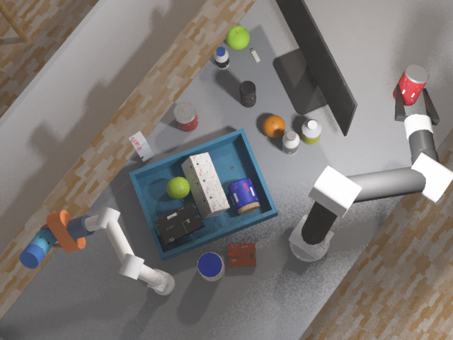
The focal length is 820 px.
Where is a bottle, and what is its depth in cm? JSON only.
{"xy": [311, 132], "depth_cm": 262.1}
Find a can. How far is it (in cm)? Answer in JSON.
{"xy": [248, 93], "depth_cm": 263.8}
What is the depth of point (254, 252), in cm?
262.8
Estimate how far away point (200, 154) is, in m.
2.656
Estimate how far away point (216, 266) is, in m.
2.529
